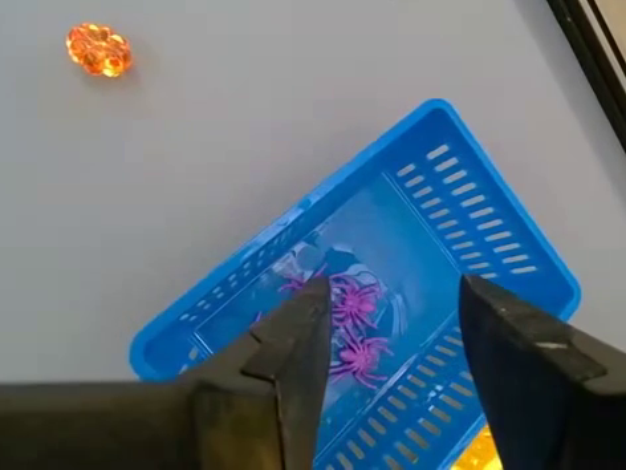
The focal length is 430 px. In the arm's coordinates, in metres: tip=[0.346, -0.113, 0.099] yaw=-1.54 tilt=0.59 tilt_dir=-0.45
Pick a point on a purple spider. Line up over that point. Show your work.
Purple spider: pixel (357, 296)
Spot straight below the gripper: (310, 299)
Offset right in the picture ≈ 0.023 m
Offset up in the picture ≈ 0.001 m
Picture right, in the arm's axes = (cos(yaw), sin(yaw)) = (cos(-1.54), sin(-1.54)) = (0.031, -1.000)
Picture up, in the arm's axes = (-sin(yaw), cos(yaw)) = (1.000, 0.031)
Move = offset right × picture right + offset up × picture up = 0.023 × (0.031, -1.000) + 0.001 × (1.000, 0.031) = (0.002, -0.023) m
Goal = tip + move = (0.346, -0.113) + (0.002, -0.023) = (0.348, -0.136) m
Length of the move = √(0.002² + (-0.023)²) = 0.023 m
Already lined up (within 0.02 m)? 0.023 ≥ 0.02, so no
